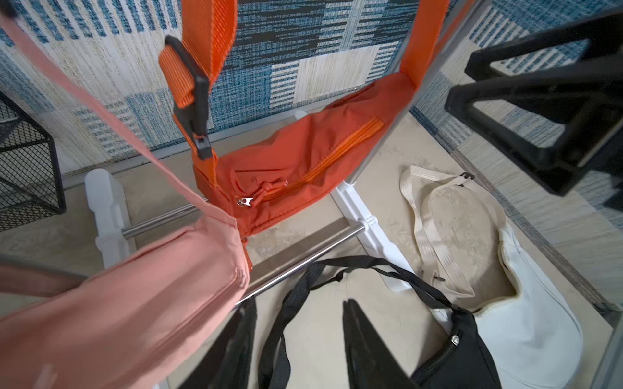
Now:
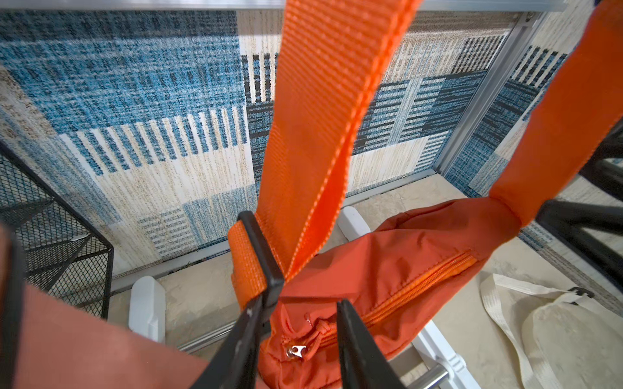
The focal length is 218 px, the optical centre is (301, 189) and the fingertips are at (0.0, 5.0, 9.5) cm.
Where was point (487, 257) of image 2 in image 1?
[391, 120]
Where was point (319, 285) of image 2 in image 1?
[264, 158]
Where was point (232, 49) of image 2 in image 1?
out of view
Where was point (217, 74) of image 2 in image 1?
out of view
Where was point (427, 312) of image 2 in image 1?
[345, 167]
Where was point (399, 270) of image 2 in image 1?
[328, 139]
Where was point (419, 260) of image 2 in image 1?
[343, 129]
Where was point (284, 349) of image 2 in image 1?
[235, 200]
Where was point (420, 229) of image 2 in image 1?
[346, 104]
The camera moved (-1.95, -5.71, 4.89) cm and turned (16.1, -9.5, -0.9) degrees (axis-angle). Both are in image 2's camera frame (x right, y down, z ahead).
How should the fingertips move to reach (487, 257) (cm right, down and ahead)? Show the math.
Same point in image 1: (391, 120)
Lens distortion: small, but non-square pixels can throw off triangulation
Depth ~ 19.4 cm
Right of the camera ~ 16.6 cm
Down from the camera ~ 5.7 cm
From the fingertips = (right, down, depth) - fingertips = (16.6, 5.7, 19.4) - (0.0, 5.0, 9.5) = (16.6, 0.7, 9.9) cm
Between the fingers? no
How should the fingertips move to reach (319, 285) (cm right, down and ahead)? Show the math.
Same point in image 1: (264, 158)
Lens distortion: small, but non-square pixels can throw off triangulation
Depth ~ 24.3 cm
Right of the camera ~ 2.0 cm
Down from the camera ~ 10.1 cm
From the fingertips = (right, down, depth) - fingertips = (2.0, 10.1, 24.3) - (0.0, 5.0, 9.5) = (2.0, 5.1, 14.8) cm
Between the fingers? no
